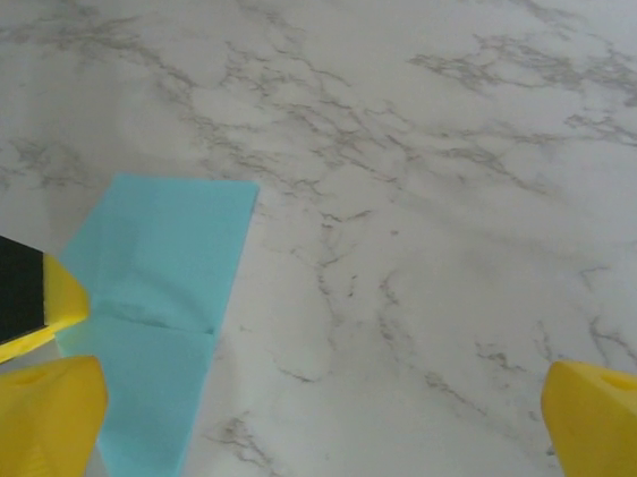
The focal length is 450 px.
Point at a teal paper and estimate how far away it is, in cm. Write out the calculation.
Pixel: (154, 255)
Endpoints: (99, 443), (171, 179)
Span in pixels = sqrt((171 - 99)^2 + (443 - 179)^2) = 274 px
True span: about 15.7 cm
Distance from the camera = focal length * true span / span in pixels = 450 * 15.7 / 274 = 25.8 cm
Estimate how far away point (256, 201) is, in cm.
28.0
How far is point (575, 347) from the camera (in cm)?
20.9
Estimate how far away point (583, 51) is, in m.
0.314
